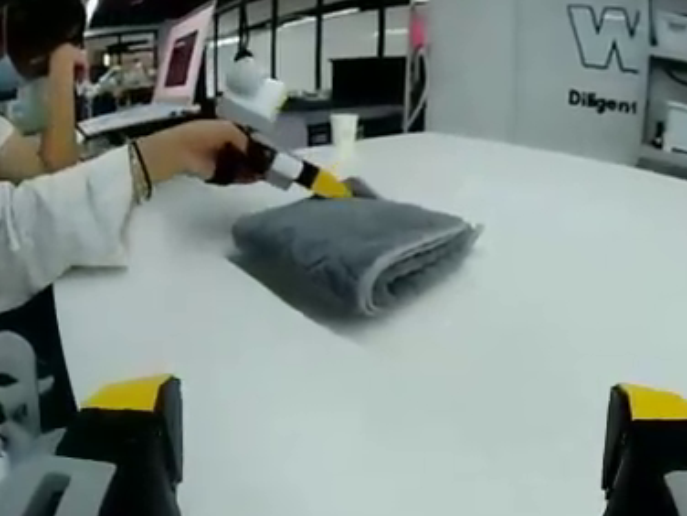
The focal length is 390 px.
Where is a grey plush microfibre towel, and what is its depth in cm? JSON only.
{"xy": [359, 253], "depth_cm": 29.6}
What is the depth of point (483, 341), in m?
0.260
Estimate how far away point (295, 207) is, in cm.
40.5
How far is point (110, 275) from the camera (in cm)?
32.0
